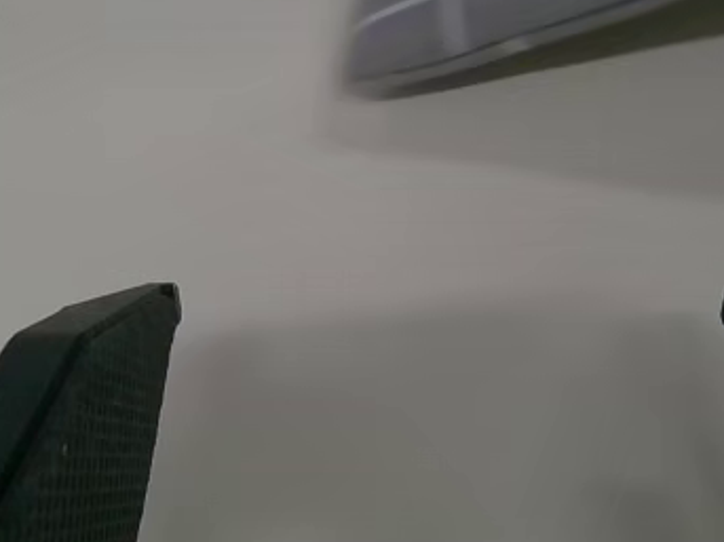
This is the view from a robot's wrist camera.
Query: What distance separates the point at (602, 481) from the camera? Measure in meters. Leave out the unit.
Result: 0.095
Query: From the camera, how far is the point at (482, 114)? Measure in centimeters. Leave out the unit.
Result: 15.6
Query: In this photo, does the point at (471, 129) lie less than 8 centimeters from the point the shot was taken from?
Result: No
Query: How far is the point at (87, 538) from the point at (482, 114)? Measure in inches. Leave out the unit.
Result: 4.2
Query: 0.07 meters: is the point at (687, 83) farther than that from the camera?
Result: Yes
